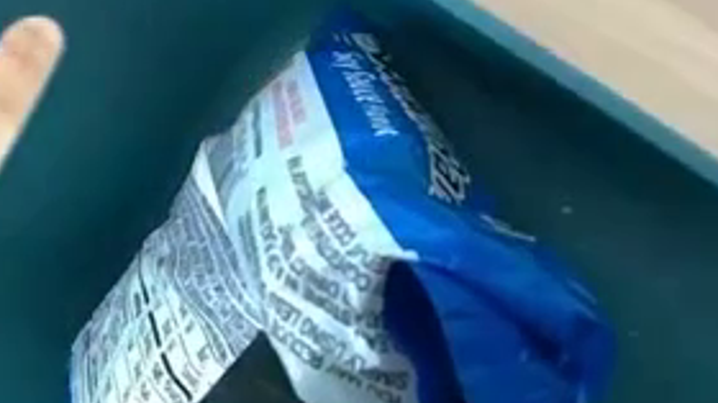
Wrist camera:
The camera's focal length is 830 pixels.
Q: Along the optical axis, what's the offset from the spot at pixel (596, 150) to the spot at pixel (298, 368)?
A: About -8.7 cm.
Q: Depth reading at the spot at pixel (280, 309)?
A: About 8.6 cm.
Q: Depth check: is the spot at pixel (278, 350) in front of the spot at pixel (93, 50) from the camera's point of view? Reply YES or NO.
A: YES.
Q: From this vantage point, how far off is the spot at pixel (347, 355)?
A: About 7.7 cm.
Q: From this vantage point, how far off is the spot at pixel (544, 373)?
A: About 7.6 cm.
